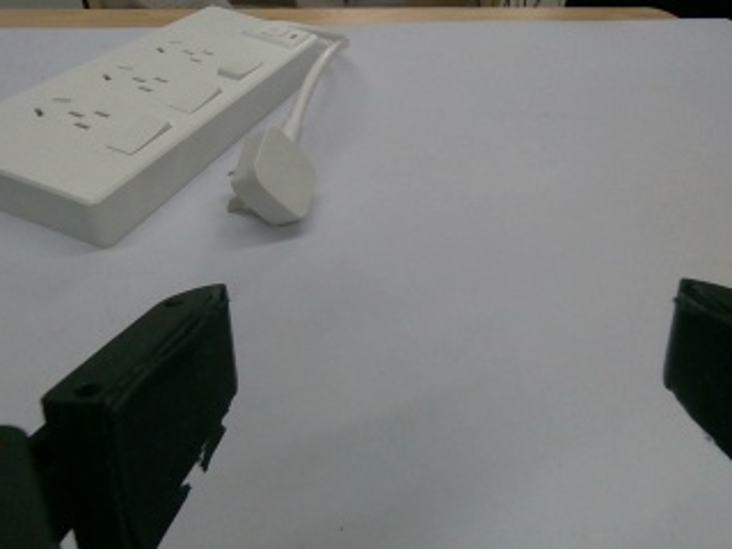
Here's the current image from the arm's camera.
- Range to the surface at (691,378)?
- About 0.082m.
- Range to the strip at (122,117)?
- About 0.248m.
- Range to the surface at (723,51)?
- About 0.514m.
